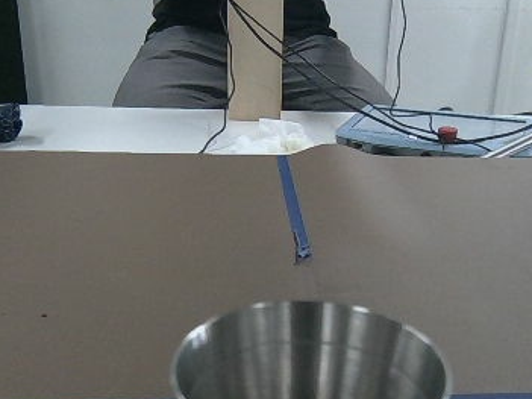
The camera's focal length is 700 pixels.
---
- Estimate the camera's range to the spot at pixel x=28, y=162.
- roughly 640 millimetres
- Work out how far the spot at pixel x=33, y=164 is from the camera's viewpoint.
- roughly 640 millimetres
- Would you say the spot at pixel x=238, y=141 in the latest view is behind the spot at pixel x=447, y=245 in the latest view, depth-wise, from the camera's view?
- yes
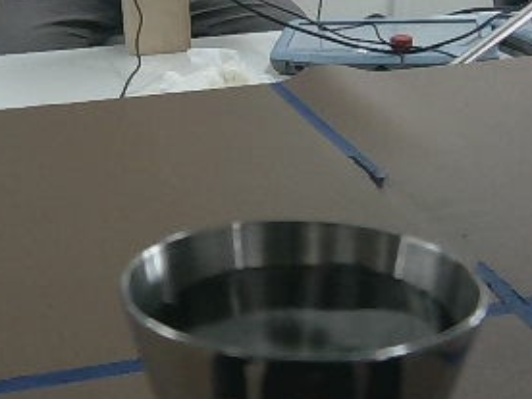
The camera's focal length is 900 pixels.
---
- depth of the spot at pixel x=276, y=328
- roughly 138 millimetres
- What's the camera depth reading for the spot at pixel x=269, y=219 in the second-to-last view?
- roughly 520 millimetres
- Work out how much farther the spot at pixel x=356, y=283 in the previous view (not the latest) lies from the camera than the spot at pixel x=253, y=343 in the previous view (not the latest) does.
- roughly 279 millimetres
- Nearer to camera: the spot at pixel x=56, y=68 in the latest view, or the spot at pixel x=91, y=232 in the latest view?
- the spot at pixel x=91, y=232 in the latest view
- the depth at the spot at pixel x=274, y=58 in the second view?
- roughly 1184 millimetres
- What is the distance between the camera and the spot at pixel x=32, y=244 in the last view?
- roughly 479 millimetres
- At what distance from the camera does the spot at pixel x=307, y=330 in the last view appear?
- roughly 139 millimetres
